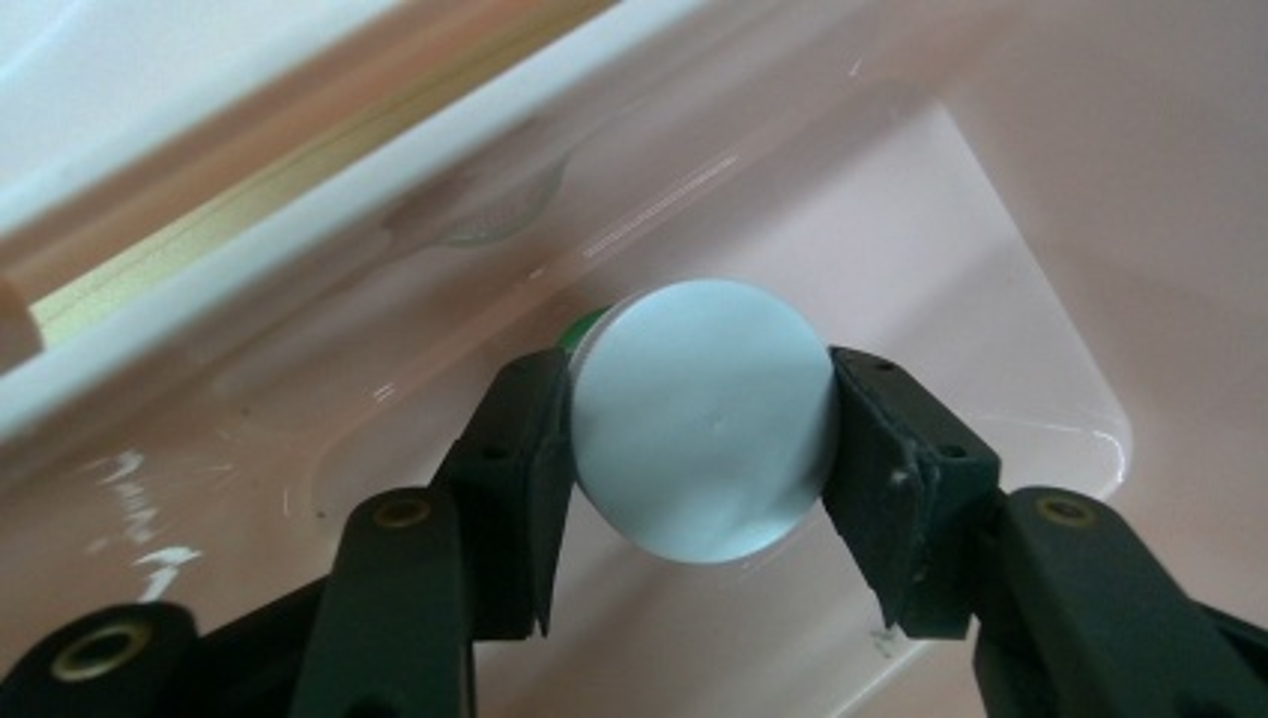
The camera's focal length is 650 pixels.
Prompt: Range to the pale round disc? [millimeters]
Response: 91 mm

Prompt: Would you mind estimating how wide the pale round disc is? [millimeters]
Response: 38 mm

